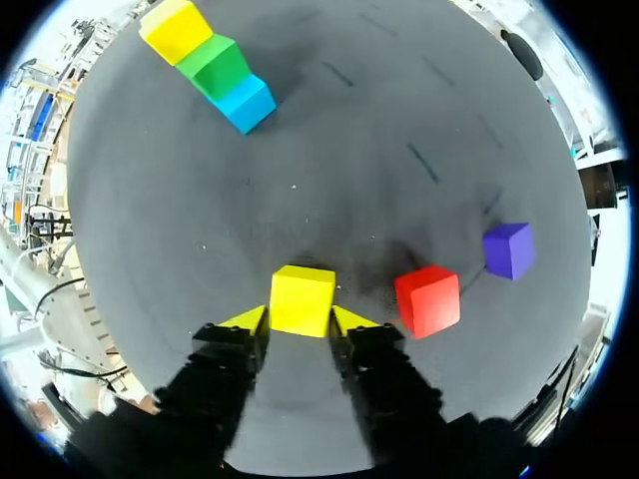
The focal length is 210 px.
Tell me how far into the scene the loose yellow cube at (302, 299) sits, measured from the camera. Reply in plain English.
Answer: The depth of the loose yellow cube at (302, 299) is 0.097 meters.
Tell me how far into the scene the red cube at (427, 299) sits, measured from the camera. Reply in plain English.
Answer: The depth of the red cube at (427, 299) is 0.091 meters.
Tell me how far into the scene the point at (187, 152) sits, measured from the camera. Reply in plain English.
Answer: The depth of the point at (187, 152) is 0.138 meters.
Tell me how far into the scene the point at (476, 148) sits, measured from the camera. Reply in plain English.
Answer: The depth of the point at (476, 148) is 0.112 meters.
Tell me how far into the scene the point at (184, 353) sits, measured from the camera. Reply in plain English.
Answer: The depth of the point at (184, 353) is 0.143 meters.
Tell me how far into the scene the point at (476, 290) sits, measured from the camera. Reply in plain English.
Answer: The depth of the point at (476, 290) is 0.114 meters.
